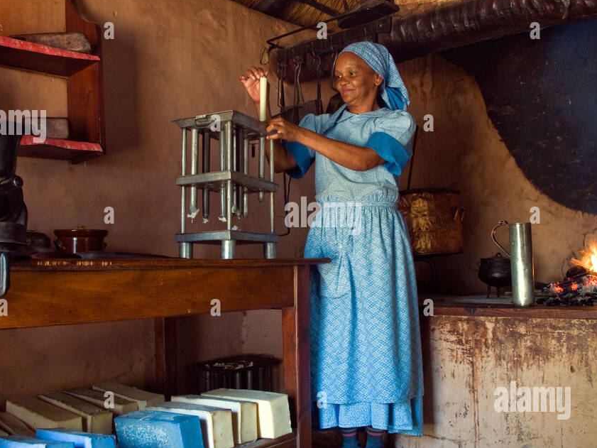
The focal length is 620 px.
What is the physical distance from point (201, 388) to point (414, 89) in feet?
11.2

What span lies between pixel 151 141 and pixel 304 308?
159 cm

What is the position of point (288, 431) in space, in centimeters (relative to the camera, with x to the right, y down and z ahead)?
(-4, 87, 259)

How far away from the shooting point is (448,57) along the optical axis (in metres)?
5.65

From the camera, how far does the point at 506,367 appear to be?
297cm

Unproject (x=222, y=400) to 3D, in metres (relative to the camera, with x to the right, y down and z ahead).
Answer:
(-0.32, 0.74, 2.59)

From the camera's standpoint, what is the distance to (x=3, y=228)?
1.64 metres

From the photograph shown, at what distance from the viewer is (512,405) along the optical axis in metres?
2.93

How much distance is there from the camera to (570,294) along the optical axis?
3.34 m

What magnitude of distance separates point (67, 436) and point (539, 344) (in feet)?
6.82

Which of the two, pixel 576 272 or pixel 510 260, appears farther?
pixel 576 272

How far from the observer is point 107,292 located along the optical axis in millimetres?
1927

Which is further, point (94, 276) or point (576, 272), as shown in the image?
point (576, 272)

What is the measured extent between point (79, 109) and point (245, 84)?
90 cm

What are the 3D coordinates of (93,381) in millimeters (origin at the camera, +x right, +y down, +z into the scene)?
(-1078, 831, 3299)

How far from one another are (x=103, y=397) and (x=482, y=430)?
1.81 metres

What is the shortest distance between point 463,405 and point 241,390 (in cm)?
115

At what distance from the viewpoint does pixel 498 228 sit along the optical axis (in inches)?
219

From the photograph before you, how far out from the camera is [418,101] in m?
5.66

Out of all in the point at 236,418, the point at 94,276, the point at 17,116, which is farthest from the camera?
the point at 17,116

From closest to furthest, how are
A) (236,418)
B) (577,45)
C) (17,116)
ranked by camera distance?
(236,418), (17,116), (577,45)

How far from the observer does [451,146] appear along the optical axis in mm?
5717

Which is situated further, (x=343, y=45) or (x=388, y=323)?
(x=343, y=45)
